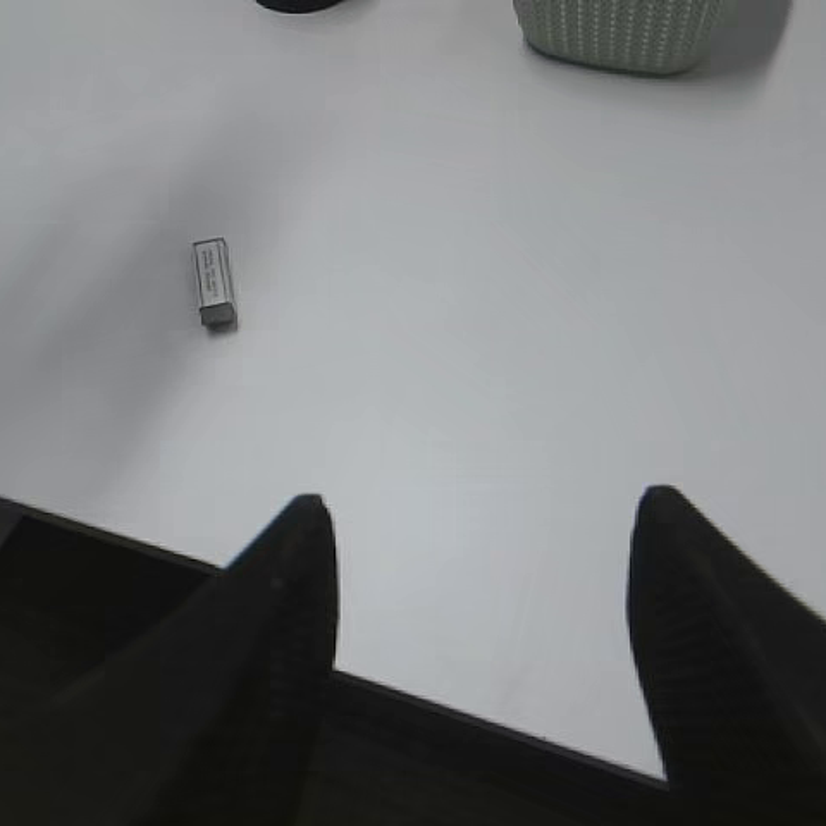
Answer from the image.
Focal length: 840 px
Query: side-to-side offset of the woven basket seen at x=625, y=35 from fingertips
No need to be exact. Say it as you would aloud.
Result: right by nine centimetres
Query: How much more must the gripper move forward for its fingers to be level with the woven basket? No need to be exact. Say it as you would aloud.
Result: forty-three centimetres
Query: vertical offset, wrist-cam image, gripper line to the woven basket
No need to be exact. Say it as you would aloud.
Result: up by five centimetres
